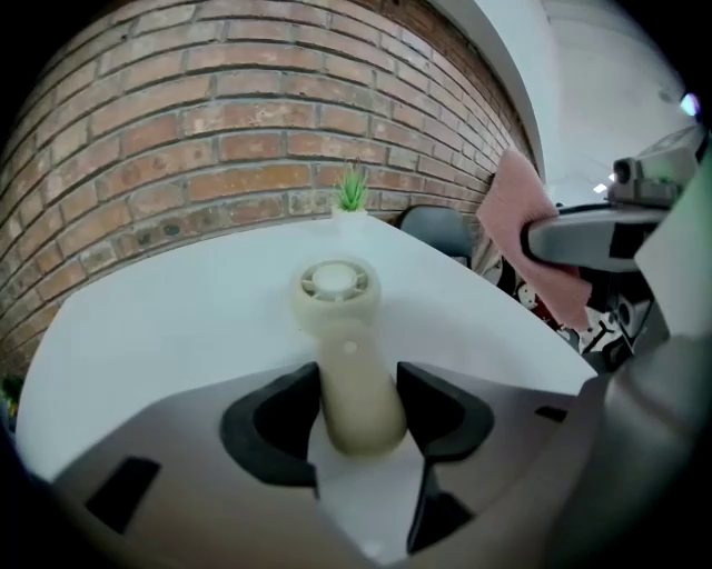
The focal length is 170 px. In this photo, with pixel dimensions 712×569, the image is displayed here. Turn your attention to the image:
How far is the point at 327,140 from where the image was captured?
27.1 centimetres

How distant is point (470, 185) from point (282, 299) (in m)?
0.866

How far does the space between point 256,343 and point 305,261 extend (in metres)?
0.127

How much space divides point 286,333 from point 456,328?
16.2cm

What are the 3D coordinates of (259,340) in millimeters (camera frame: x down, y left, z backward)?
(48, 80, -121)

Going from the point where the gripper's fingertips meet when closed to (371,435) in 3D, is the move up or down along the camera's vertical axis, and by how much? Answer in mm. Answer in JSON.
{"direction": "down", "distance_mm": 20}

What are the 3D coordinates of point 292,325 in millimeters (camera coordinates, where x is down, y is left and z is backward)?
(38, 57, -138)

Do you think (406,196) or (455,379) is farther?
(406,196)

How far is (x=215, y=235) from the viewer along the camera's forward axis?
10.04 inches

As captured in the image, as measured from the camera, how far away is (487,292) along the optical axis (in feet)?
0.665

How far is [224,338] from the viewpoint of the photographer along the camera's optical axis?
4.53 inches

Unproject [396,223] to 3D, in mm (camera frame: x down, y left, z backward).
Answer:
(-159, -107, -438)

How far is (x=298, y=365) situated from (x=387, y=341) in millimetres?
74

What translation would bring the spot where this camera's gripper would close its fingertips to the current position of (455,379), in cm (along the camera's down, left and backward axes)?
(3.1, -7.6, -0.9)

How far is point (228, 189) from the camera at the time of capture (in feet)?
0.752

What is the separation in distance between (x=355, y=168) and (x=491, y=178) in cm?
87.2

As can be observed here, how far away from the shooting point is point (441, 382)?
6.4 centimetres

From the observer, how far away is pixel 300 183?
0.975 ft

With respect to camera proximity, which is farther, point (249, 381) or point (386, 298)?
point (386, 298)

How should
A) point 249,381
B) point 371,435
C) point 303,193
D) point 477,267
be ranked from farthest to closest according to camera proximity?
point 477,267 → point 303,193 → point 249,381 → point 371,435

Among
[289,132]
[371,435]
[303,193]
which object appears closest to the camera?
[371,435]

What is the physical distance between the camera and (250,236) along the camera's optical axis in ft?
0.881

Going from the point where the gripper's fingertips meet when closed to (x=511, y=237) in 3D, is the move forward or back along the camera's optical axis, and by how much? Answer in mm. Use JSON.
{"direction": "back", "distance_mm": 32}

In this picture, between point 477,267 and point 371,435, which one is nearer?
point 371,435

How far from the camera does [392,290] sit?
18.9 cm

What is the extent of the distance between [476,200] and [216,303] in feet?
3.471

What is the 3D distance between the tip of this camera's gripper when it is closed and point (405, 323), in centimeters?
5.8
